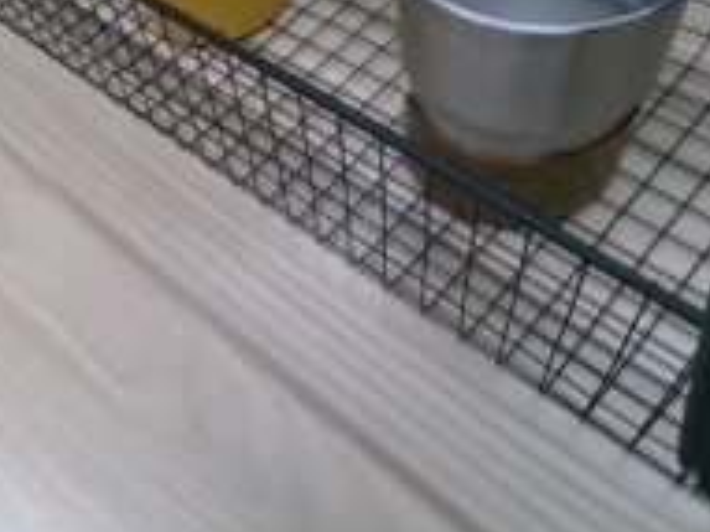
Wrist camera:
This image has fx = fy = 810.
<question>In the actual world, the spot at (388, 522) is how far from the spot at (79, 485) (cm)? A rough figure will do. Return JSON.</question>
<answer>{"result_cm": 9}</answer>
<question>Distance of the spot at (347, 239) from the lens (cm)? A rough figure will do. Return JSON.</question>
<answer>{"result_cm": 26}</answer>
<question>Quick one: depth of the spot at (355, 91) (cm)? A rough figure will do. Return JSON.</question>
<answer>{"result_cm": 29}</answer>
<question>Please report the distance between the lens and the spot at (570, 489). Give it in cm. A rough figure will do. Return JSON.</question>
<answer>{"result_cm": 22}</answer>
